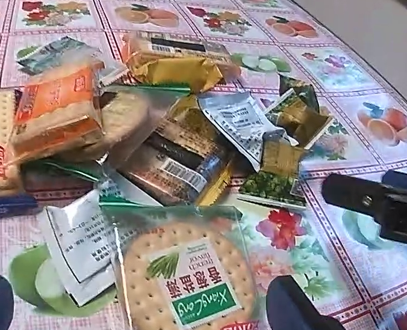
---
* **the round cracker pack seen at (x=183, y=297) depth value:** 175 mm.
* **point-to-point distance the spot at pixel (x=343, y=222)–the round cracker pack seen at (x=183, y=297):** 162 mm.
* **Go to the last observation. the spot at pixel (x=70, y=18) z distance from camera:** 412 mm.
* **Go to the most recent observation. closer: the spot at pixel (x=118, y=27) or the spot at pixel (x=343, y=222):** The spot at pixel (x=343, y=222).
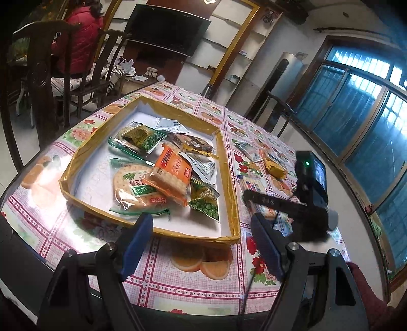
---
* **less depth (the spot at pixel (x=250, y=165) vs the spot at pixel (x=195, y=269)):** The spot at pixel (x=195, y=269).
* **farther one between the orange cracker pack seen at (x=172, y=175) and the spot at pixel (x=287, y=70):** The spot at pixel (x=287, y=70).
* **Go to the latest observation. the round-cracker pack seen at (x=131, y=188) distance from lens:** 180 mm.
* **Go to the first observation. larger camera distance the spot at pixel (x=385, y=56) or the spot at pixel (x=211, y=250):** The spot at pixel (x=385, y=56).
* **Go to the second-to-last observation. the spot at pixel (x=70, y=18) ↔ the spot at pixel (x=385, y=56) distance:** 1112 mm.
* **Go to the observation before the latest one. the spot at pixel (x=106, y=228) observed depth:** 215 mm.
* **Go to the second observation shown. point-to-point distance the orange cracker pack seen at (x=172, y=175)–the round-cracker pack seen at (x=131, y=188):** 57 mm.
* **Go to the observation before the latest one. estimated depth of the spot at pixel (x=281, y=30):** 545 mm.
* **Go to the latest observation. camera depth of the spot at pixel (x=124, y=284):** 113 mm.
